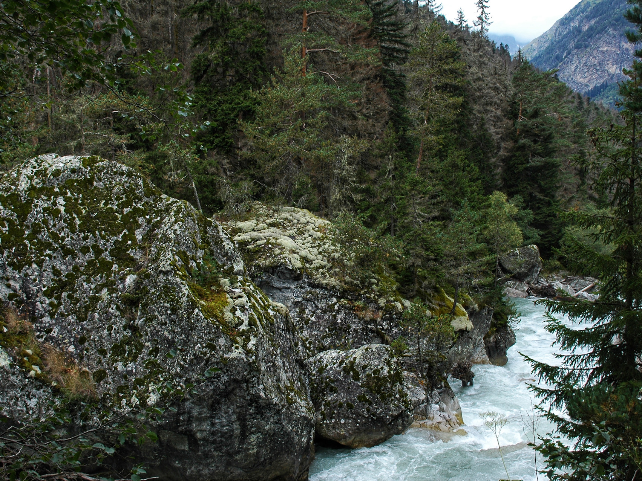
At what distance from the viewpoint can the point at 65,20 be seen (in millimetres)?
2560

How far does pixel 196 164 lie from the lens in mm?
15546

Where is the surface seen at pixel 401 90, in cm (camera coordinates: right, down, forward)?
(572, -1058, 2689)

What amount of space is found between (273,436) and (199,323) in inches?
95.1

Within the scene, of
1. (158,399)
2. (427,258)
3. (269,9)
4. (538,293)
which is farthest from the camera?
(538,293)

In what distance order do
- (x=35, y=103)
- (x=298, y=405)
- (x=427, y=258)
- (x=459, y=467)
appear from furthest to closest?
(x=427, y=258), (x=459, y=467), (x=298, y=405), (x=35, y=103)

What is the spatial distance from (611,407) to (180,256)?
275 inches

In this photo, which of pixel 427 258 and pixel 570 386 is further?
pixel 427 258

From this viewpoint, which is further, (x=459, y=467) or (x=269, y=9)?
(x=269, y=9)

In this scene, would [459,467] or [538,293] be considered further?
[538,293]

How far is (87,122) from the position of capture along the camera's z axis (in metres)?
15.9

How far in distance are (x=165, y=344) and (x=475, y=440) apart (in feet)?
27.6

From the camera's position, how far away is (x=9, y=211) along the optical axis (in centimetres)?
674

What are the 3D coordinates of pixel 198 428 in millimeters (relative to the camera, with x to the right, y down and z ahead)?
(-1992, 3065, 6271)

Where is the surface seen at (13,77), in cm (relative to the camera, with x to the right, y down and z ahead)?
(-321, -171, 409)

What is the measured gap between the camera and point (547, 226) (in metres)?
36.0

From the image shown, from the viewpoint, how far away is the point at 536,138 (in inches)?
1461

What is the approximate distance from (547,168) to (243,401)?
38757 mm

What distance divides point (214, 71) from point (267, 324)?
49.4 ft

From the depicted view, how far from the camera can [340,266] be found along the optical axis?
12877 millimetres

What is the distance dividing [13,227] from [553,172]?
40428mm

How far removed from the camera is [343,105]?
2069 cm

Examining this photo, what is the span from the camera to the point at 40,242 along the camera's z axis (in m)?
6.77
